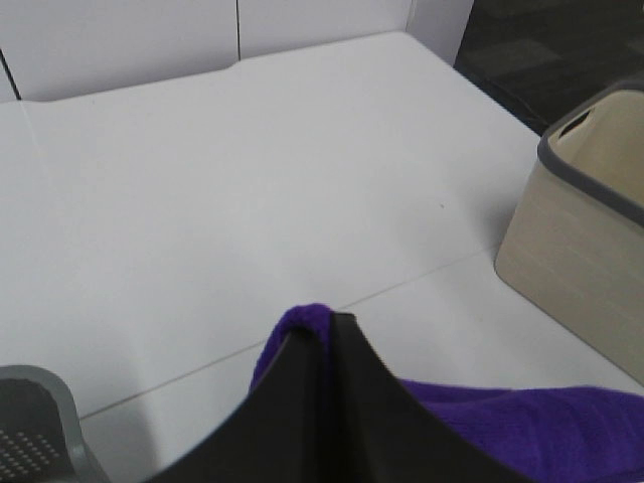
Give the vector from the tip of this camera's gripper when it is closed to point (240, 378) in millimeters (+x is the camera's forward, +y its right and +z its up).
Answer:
(382, -80, -129)

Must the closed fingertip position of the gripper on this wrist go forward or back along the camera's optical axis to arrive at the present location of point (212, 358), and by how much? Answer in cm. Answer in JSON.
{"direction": "forward", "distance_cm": 39.3}

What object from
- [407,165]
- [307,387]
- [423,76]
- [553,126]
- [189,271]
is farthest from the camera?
[423,76]

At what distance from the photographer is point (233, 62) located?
2.952 ft

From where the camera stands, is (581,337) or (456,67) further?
(456,67)

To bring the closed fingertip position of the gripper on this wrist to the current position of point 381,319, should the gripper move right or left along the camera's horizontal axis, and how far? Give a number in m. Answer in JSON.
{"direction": "right", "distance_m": 0.069}

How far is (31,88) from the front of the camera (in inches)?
30.17

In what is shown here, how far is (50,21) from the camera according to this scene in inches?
28.17

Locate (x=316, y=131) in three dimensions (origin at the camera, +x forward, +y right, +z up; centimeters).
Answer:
(78.1, -0.6, 13.9)

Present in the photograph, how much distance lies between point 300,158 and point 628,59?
187.6cm

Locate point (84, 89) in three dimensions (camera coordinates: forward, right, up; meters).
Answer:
(0.804, -0.380, 0.210)

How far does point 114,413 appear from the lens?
0.469 meters

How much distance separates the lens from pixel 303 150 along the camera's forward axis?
74.6 centimetres

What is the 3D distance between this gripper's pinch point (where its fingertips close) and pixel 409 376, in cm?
42.4

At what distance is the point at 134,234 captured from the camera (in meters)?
0.613

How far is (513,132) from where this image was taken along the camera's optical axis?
816 mm

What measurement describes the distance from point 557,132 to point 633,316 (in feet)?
0.643

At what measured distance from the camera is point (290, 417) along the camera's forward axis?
75mm

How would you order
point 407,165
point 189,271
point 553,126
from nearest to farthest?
1. point 553,126
2. point 189,271
3. point 407,165

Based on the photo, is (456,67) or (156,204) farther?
(456,67)

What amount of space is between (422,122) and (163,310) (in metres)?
0.506

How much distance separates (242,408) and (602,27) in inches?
102.07

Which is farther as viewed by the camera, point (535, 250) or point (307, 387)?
point (535, 250)

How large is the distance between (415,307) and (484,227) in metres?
0.170

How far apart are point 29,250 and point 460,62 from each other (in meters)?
1.702

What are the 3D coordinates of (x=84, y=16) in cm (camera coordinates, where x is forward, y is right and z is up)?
(73.1, -34.5, 29.6)

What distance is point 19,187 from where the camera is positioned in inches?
25.65
